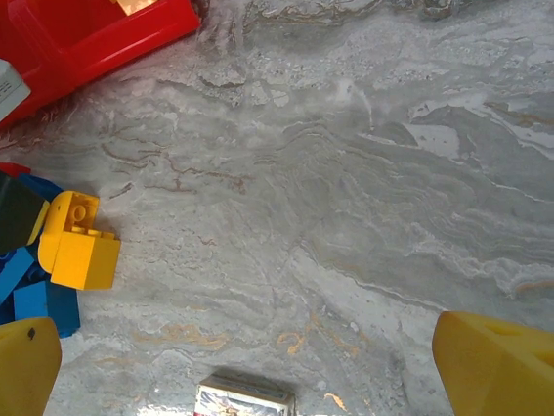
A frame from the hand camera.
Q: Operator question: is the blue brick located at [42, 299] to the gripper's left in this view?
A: Yes.
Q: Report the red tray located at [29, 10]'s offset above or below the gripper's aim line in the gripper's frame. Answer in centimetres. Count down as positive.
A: -7.3
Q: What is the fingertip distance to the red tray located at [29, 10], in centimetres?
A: 30.0
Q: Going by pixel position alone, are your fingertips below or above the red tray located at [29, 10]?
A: Below.
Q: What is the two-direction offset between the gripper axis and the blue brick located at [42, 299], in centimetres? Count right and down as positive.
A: -14.9, 12.1
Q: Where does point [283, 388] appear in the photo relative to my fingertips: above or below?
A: Below.
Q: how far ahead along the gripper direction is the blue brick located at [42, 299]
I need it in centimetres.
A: 15.0
